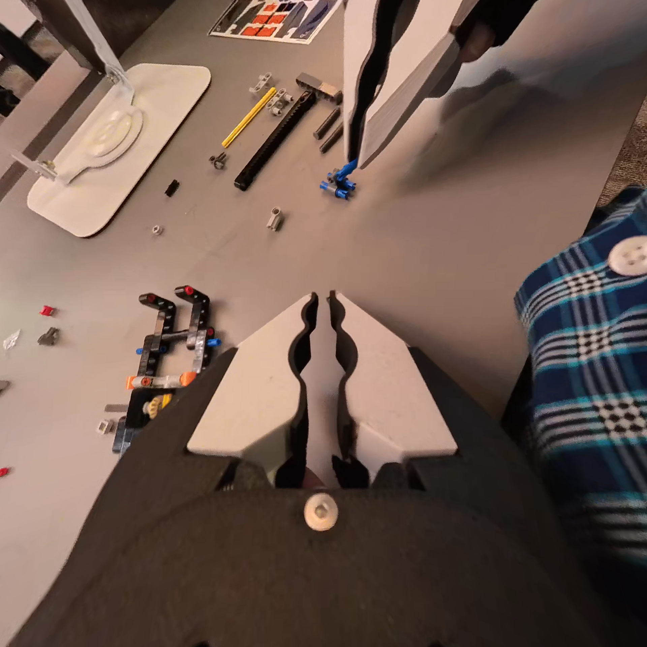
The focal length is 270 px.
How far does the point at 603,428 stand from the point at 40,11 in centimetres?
62.0

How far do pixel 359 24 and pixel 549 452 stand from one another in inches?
7.65

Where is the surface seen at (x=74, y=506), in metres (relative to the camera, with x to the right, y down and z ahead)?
(-0.162, 0.119, 0.177)

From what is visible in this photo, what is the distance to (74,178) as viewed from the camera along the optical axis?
0.301m

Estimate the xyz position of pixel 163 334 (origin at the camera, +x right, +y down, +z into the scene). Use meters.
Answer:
(-0.112, 0.008, 0.189)

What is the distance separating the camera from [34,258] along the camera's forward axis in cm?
28.2

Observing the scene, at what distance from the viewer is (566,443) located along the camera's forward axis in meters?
0.069

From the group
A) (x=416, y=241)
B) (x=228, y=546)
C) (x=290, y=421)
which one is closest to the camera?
(x=228, y=546)

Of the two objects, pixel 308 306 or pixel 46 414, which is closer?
pixel 308 306

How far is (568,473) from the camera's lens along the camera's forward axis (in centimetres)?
6.9

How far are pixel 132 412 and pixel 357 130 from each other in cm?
21.2

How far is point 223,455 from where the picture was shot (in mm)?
62

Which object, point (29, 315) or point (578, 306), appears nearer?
point (578, 306)

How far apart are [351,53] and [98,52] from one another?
13.16 inches

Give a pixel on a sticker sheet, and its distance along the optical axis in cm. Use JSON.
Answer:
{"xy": [276, 21], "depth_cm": 28.9}

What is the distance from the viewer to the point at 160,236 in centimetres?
23.6

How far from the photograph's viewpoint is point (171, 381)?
16.4 cm

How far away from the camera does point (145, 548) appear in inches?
1.76
